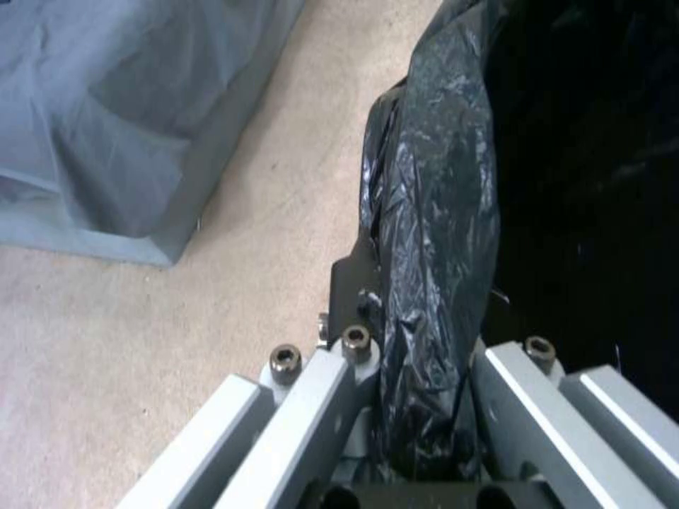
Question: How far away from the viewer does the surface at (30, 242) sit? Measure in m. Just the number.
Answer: 0.839

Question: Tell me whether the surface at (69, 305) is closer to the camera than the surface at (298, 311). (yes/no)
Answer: no

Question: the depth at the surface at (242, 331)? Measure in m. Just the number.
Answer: 0.543

